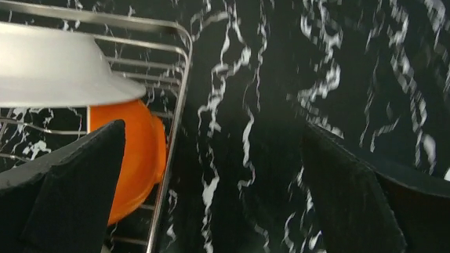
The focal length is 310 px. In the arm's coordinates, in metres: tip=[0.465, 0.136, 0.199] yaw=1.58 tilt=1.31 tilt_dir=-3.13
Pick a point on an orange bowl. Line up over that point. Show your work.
Orange bowl: at (144, 158)
Where the gripper would land: (215, 184)
Error right in the picture ≈ -0.050 m
Error up in the picture ≈ 0.004 m
Picture right, in the arm's axes = (cos(yaw), sin(yaw)) = (cos(1.58), sin(1.58)) = (-0.009, 1.000)
Picture up, in the arm's axes = (-sin(yaw), cos(yaw)) = (-1.000, -0.009)
Move = error right × picture right + error up × picture up = -0.050 × (-0.009, 1.000) + 0.004 × (-1.000, -0.009) = (-0.004, -0.050) m
Target = tip + move = (0.465, 0.136) + (-0.004, -0.050) = (0.461, 0.086) m
Length of the move = √((-0.004)² + (-0.050)²) = 0.050 m
Lined up before moving (within 0.02 m)? 0.050 ≥ 0.02, so no
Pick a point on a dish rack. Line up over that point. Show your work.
Dish rack: at (150, 51)
Where the gripper would land: (215, 184)
Error right in the picture ≈ -0.079 m
Error up in the picture ≈ 0.157 m
Picture right, in the arm's axes = (cos(yaw), sin(yaw)) = (cos(1.58), sin(1.58)) = (-0.009, 1.000)
Picture up, in the arm's axes = (-sin(yaw), cos(yaw)) = (-1.000, -0.009)
Move = error right × picture right + error up × picture up = -0.079 × (-0.009, 1.000) + 0.157 × (-1.000, -0.009) = (-0.156, -0.080) m
Target = tip + move = (0.465, 0.136) + (-0.156, -0.080) = (0.309, 0.056) m
Length of the move = √((-0.156)² + (-0.080)²) = 0.175 m
Lined up before moving (within 0.02 m)? 0.175 ≥ 0.02, so no
